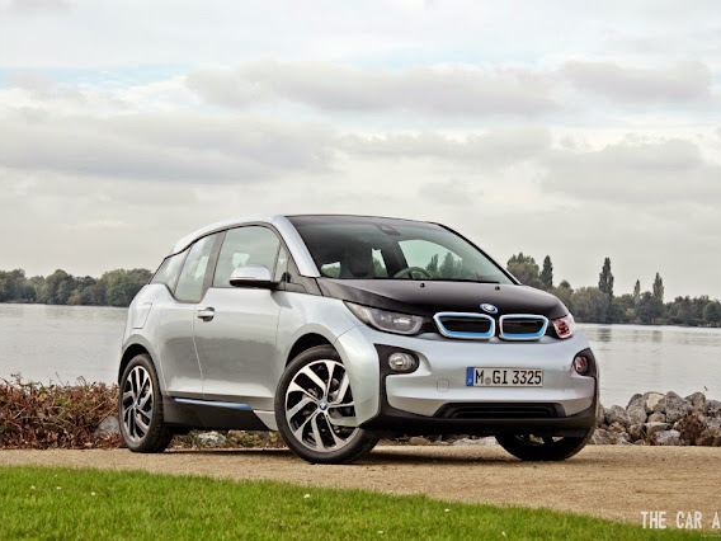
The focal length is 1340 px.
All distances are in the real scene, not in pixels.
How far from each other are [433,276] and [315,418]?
5.21 feet

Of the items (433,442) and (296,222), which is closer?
(296,222)

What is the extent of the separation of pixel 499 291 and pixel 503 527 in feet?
10.6

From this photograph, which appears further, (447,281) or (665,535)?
(447,281)

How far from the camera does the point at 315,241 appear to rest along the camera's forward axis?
10.5 metres

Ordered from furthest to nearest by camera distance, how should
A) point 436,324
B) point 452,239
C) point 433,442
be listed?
point 433,442, point 452,239, point 436,324

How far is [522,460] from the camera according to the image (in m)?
11.0

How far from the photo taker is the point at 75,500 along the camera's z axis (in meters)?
7.94

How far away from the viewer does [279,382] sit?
10.0 metres

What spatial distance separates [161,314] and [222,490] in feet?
12.4

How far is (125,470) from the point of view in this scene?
9.59 m

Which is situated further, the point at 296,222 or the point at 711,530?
the point at 296,222

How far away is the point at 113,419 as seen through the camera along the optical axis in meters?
15.1

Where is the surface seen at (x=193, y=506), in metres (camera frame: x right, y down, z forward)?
(-0.96, 1.36, 7.75)

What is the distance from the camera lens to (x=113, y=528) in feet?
23.2

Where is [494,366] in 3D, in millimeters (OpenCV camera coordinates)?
(947, 678, 9499)

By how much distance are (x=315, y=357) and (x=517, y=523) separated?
2890 mm

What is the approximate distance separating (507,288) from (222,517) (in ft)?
11.9

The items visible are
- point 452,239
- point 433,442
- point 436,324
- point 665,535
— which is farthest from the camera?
point 433,442

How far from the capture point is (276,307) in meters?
10.3

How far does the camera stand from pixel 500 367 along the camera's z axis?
9523mm

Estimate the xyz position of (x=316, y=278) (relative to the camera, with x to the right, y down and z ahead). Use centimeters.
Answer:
(-33, 6, 1005)

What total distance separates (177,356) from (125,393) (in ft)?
3.69
